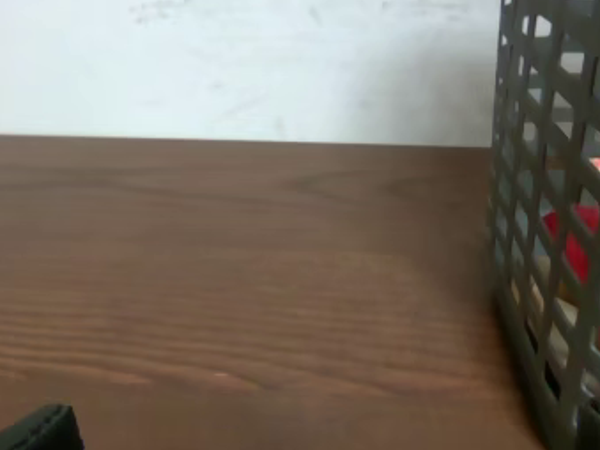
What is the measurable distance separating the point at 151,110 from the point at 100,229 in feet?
0.640

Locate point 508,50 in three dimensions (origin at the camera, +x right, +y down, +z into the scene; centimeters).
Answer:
(11.3, -9.4, 31.0)

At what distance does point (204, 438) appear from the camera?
290mm

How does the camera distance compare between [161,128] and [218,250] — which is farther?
[161,128]

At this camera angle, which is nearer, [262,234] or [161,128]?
[262,234]

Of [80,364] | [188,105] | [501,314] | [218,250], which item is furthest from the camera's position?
[188,105]

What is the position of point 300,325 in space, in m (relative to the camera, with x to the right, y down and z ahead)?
(0.000, 0.064, 0.366)

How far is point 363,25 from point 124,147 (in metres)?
0.274

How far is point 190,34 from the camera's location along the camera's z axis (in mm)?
573

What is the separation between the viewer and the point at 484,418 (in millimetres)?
301

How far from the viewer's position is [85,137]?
0.629m

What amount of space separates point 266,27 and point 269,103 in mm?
77

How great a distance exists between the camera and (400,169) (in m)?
0.564

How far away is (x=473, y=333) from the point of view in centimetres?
35.9

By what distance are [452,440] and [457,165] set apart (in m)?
0.338

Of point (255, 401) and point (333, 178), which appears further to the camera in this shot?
point (333, 178)

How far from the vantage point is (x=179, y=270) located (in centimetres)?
41.6

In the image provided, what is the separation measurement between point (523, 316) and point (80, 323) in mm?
267

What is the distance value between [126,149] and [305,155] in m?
0.187

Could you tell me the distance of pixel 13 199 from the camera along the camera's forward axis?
0.508 m

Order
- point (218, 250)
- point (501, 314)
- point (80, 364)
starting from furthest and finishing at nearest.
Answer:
point (218, 250), point (501, 314), point (80, 364)

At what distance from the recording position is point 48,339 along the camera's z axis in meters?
0.352

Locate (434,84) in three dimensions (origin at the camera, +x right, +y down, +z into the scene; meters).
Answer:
(0.136, -0.143, 0.584)
